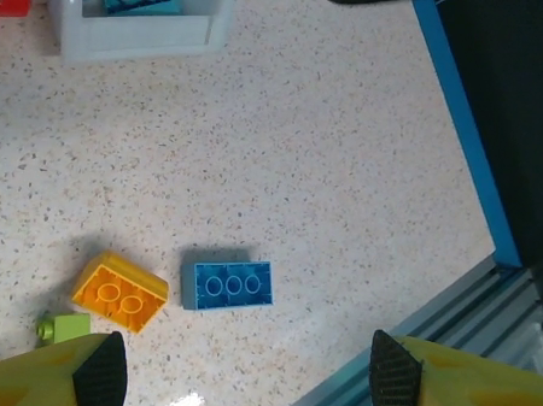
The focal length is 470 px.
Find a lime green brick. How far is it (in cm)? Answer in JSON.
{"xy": [64, 327], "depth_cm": 25.4}
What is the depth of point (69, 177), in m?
0.301
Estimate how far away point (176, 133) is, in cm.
35.1
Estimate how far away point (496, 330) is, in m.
0.538
